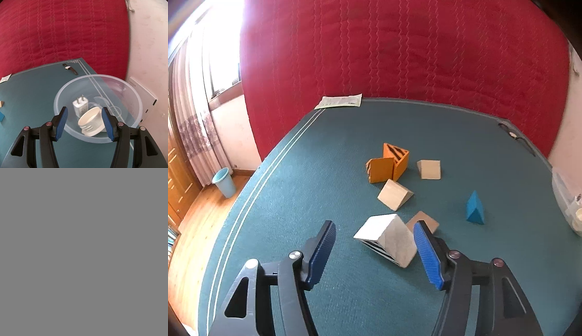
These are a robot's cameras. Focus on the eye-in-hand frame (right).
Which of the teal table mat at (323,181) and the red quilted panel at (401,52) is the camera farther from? The red quilted panel sits farther back.
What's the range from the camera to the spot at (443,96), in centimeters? Roughly 48.1 cm from the viewpoint.
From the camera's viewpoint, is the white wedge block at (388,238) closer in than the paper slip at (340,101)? yes
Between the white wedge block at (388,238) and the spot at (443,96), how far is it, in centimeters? Around 55.8 cm, point to point.
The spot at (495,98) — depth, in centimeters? It's roughly 43.9 cm from the lens.
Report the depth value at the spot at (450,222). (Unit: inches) I'd say 6.7 in.
